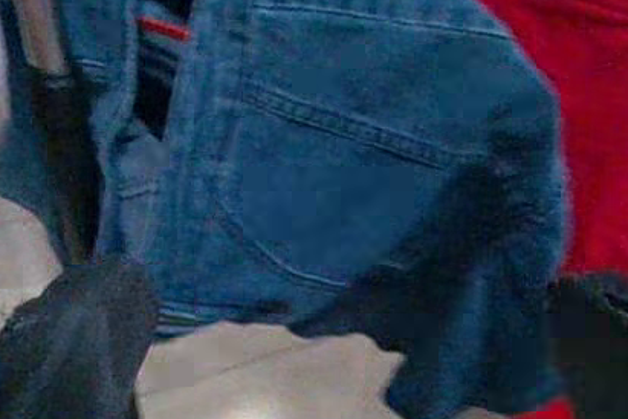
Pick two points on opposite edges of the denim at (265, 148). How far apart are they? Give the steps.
True size ≈ 26.2 cm
Opposite edges: (105, 173), (555, 103)
Size in pixels = √((555 − 105)² + (173 − 103)²) = 455 px
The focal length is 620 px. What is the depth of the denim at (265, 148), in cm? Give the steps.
Depth = focal length × true size ÷ size in pixels = 620 × 26.2 ÷ 455 = 35.7 cm
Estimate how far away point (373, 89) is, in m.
0.35
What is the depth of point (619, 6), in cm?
44.0
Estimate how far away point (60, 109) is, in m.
0.34
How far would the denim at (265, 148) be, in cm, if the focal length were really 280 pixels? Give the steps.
Depth = focal length × true size ÷ size in pixels = 280 × 26.2 ÷ 455 = 16.1 cm
